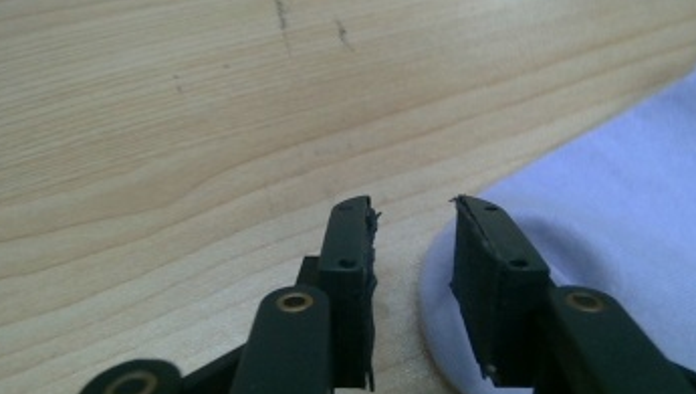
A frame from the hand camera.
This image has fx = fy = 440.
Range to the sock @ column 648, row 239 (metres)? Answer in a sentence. In this image, the depth of the sock @ column 648, row 239 is roughly 0.123 metres.
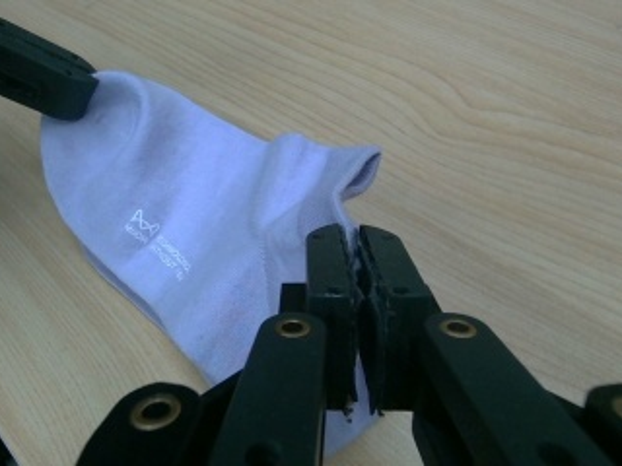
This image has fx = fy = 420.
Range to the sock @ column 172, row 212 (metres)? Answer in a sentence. In this image, the depth of the sock @ column 172, row 212 is roughly 0.174 metres.
